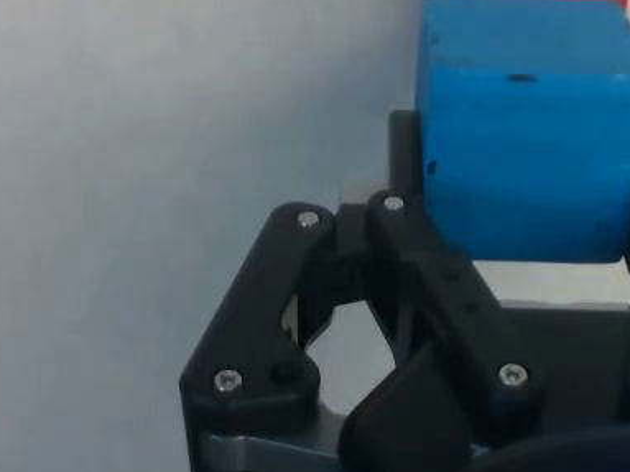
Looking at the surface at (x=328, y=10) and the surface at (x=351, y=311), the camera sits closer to the surface at (x=328, y=10).
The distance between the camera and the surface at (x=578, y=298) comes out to 400 mm.
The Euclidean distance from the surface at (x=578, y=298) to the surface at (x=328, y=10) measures 152 mm.
